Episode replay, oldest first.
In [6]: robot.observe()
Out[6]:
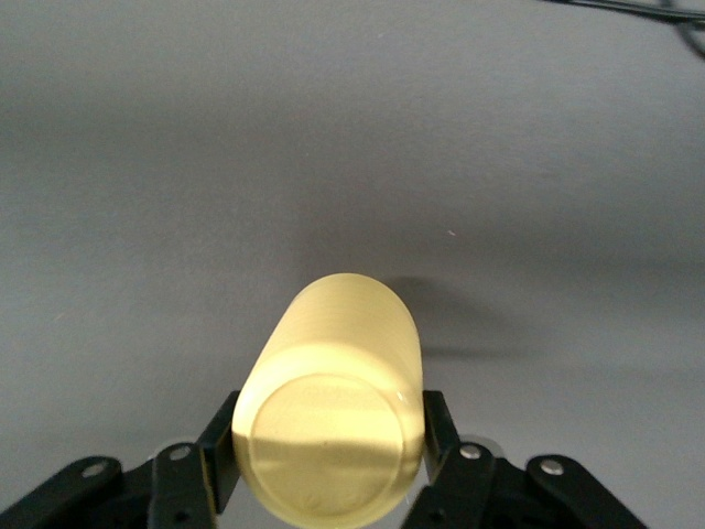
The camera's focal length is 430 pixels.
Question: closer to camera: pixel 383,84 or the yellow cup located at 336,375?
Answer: yellow cup located at 336,375

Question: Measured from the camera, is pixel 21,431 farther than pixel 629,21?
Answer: yes

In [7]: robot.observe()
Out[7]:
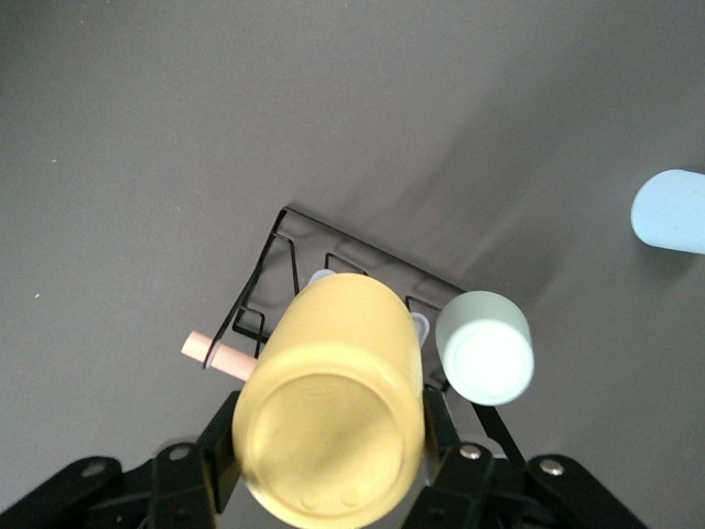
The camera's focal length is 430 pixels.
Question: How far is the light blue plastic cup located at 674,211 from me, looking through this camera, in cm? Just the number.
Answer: 36.8

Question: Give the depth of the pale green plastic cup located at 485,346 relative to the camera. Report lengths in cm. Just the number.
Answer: 26.9

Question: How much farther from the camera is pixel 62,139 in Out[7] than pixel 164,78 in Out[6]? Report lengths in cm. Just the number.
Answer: 12.8

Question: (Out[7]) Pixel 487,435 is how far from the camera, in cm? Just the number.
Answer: 46.5

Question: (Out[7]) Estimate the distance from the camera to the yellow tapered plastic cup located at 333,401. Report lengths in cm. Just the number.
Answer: 12.2

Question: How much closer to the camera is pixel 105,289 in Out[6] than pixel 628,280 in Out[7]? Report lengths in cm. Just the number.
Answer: 17.9

